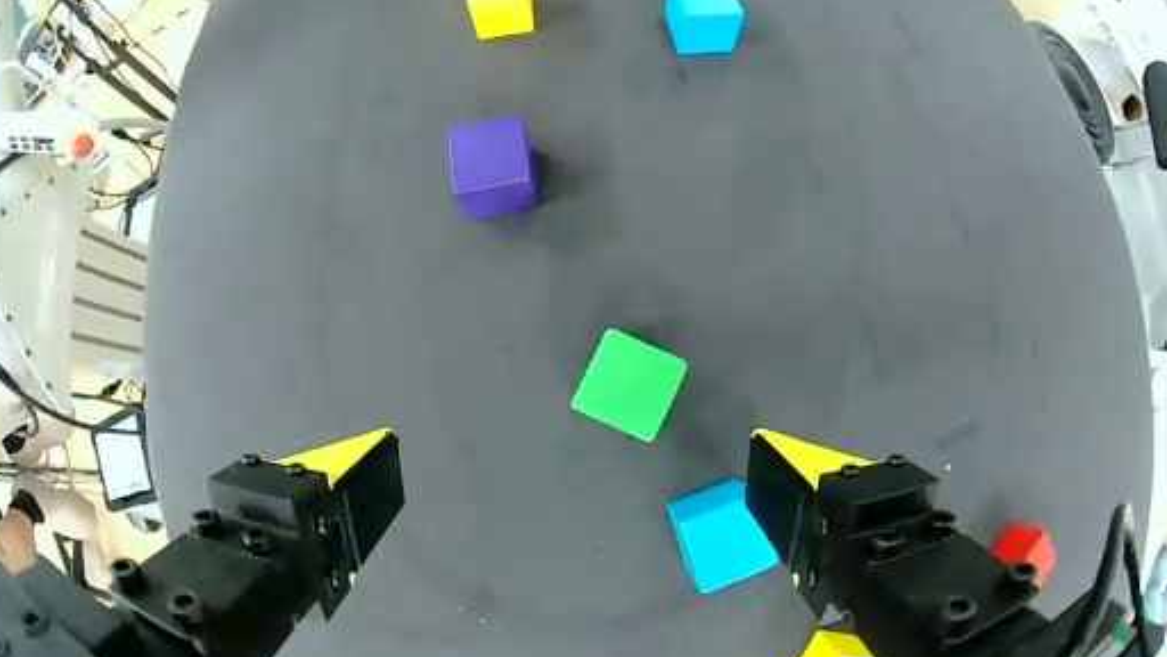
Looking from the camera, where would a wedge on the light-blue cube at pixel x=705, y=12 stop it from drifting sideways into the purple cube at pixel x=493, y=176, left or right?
Left
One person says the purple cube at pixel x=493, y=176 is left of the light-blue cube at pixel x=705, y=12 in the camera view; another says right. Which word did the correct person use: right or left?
Left
